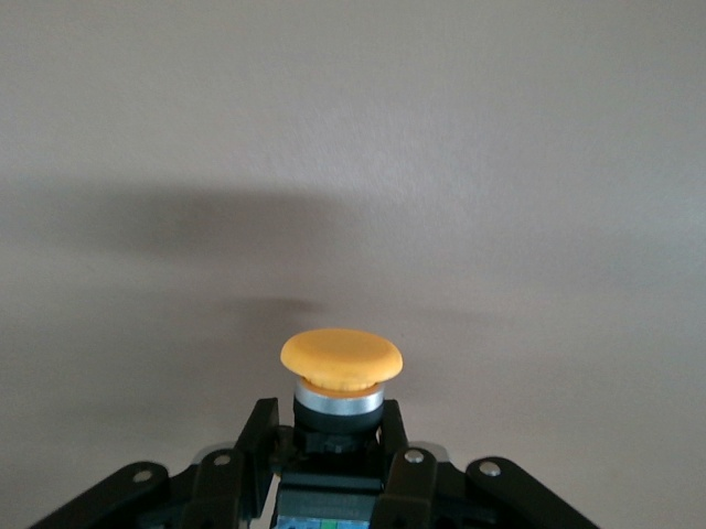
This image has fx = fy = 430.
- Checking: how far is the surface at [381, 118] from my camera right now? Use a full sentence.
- The depth at the surface at [381, 118] is 7.7 inches.
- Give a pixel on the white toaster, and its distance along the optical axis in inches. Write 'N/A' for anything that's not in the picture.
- N/A
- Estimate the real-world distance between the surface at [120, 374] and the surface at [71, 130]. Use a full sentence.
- distance from the surface at [120, 374] to the surface at [71, 130] is roughly 4.4 inches
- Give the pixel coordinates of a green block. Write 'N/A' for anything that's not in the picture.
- N/A
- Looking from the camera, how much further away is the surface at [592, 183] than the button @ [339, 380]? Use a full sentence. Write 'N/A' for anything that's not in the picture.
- Along the optical axis, the surface at [592, 183] lies beyond the button @ [339, 380] by 3.4 inches.
